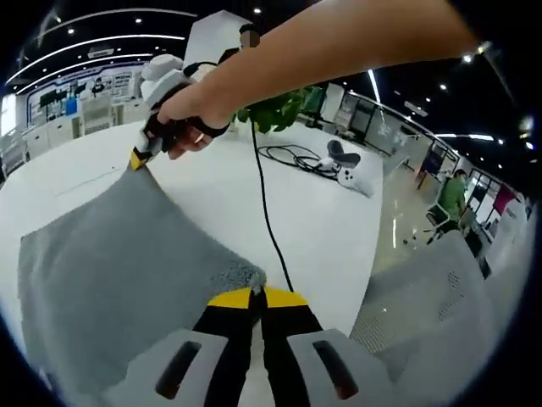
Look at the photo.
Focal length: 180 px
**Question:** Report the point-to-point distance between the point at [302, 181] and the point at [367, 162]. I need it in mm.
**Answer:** 793mm

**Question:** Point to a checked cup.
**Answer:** I'd need a view that shows the checked cup, and this one doesn't.

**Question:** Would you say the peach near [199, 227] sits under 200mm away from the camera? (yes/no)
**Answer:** I can't answer that: there isn't a peach in the photo.

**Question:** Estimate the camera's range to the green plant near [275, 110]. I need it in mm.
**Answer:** 572mm

